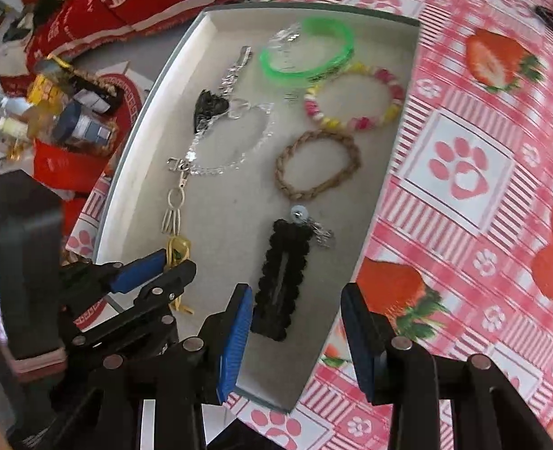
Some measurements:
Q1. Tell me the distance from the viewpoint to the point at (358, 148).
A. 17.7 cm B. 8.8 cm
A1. A

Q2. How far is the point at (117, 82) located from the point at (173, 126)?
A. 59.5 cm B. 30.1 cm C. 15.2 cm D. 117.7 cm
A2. A

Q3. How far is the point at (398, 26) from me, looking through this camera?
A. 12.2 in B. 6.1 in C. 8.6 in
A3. B

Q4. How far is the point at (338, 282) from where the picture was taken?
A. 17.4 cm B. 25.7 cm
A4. A

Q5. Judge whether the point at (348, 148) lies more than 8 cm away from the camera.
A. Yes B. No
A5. A

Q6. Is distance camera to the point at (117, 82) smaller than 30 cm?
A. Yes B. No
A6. B

